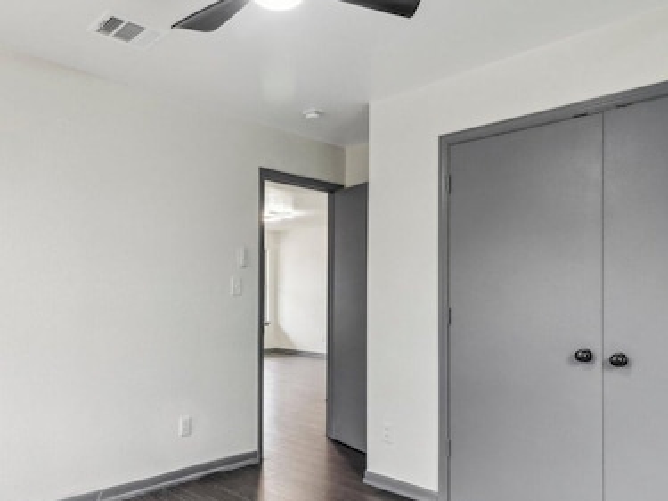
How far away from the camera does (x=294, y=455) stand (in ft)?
13.0

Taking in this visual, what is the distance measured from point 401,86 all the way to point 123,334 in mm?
2231

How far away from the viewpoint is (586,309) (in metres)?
2.66

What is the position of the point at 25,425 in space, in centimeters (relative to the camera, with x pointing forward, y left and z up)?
(263, 163, -92)

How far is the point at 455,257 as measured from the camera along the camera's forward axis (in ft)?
10.3

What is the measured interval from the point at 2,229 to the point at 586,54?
3.00 metres

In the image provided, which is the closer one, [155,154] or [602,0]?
[602,0]

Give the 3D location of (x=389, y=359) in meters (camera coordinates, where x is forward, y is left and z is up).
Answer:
(3.37, -0.34, -0.69)

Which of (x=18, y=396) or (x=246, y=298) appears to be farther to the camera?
(x=246, y=298)

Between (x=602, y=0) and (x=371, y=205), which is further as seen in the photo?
(x=371, y=205)

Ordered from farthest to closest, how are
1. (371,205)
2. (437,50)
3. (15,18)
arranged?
(371,205), (437,50), (15,18)

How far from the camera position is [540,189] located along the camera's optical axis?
9.38ft

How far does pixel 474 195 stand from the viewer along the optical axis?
309cm

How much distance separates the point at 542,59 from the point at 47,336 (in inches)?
116

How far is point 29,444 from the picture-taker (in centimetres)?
264

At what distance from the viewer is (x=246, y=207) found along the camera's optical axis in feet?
12.6

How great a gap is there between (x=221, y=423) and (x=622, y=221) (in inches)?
104

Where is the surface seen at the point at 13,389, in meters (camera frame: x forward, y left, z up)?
(2.60, 1.67, -0.72)

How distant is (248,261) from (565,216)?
6.75 feet

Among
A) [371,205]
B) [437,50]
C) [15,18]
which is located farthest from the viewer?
[371,205]

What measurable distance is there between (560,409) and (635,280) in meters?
0.70

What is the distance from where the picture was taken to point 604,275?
2.63m

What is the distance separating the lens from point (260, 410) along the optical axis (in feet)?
12.6
